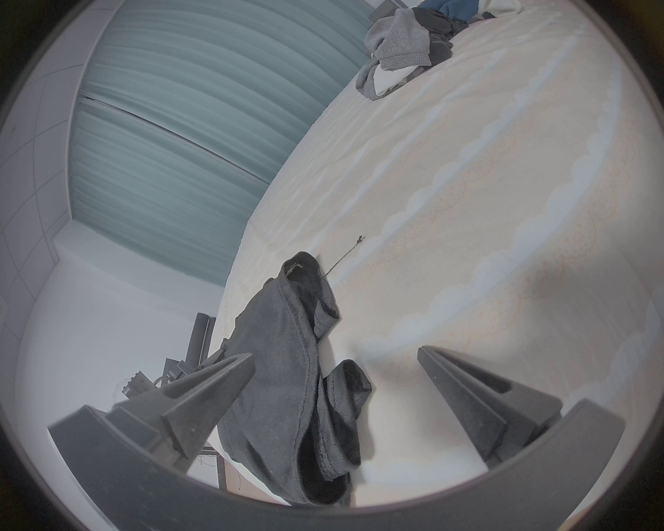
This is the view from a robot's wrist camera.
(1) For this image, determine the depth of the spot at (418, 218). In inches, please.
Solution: 4.7 inches
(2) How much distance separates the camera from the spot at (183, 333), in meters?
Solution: 1.838 meters
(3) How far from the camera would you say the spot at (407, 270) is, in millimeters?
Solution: 112 millimeters
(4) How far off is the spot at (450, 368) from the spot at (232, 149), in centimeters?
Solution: 170.5 centimeters
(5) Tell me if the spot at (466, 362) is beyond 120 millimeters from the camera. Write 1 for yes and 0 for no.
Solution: 0
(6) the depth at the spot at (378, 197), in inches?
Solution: 6.4 inches
